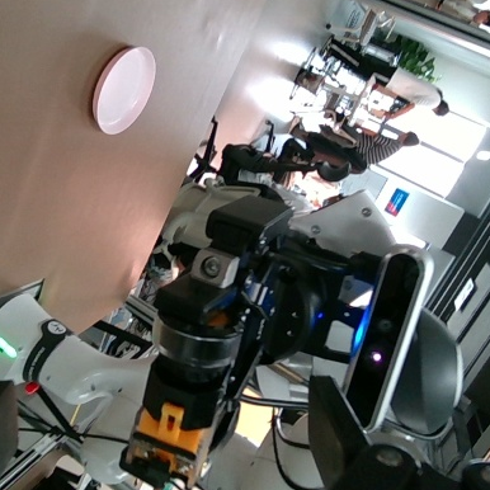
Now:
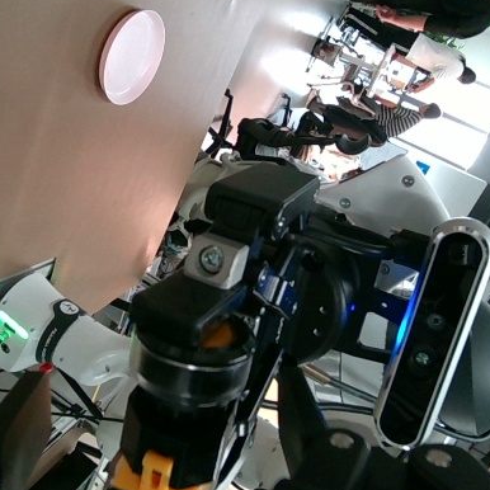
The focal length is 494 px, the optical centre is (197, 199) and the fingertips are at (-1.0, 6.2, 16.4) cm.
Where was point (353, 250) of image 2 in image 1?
[320, 267]
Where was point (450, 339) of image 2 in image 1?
[396, 339]
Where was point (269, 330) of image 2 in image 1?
[252, 329]
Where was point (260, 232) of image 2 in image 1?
[247, 248]
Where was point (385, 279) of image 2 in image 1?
[348, 294]
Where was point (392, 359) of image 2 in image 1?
[352, 358]
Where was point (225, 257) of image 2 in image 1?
[221, 264]
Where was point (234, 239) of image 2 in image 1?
[228, 252]
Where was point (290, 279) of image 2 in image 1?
[269, 287]
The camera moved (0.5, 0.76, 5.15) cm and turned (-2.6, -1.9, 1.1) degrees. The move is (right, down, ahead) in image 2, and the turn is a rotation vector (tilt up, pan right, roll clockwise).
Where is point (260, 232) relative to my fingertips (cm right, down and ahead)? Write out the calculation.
In image 1: (247, 248)
Lens distortion: small
Corrected for the turn = (247, 248) rotated by (2.6, 1.9, -1.1) degrees = (264, 224)
Disparity in y = 224 − 232 = -8 px, too small to triangulate
Estimated depth ≈ 19.9 cm
Right of the camera = (x − centre x) × depth / focal length = (260 − 197) × 19.9 / 494 = 2.5 cm
Down from the camera = (y − centre y) × depth / focal length = (232 − 199) × 19.9 / 494 = 1.3 cm
From the fingertips = (right, down, depth) − fingertips = (2.5, 1.3, 19.9) − (-1.0, 6.2, 16.4) = (3.5, -4.9, 3.5) cm
Between the fingers? no
